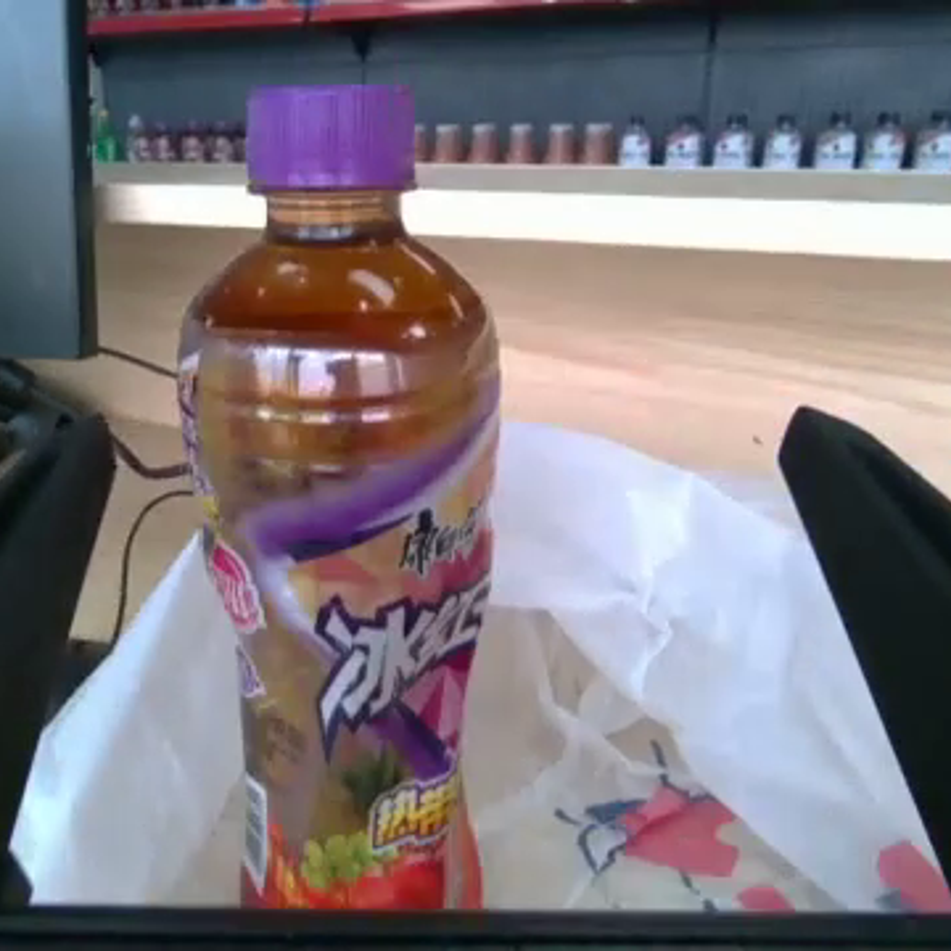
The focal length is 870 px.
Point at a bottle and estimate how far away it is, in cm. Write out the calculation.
Pixel: (336, 355)
Edge pixels: (202, 496), (487, 496)
Size in the image = 487 - 202 = 285 px
Physical size ~ 5.5 cm
Distance from the camera = focal length * physical size / size in the image = 870 * 5.5 / 285 = 16.8 cm
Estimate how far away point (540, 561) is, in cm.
32.2
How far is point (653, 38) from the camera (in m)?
1.709
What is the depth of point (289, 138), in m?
0.151
